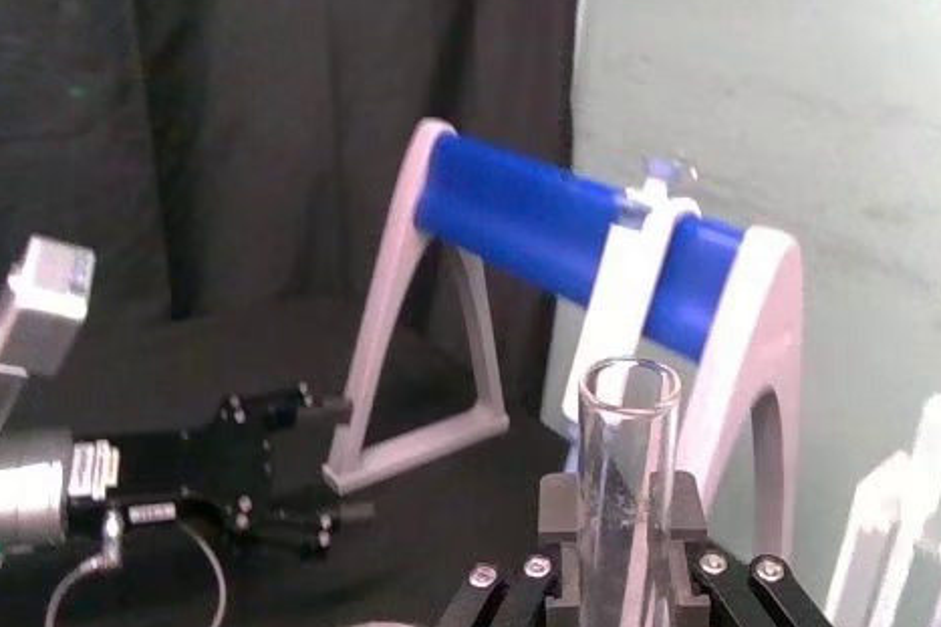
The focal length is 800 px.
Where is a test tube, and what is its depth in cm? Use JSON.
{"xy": [627, 392], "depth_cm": 14.0}
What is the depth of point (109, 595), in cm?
48.2
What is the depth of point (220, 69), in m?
0.793
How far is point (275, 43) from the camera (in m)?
0.813
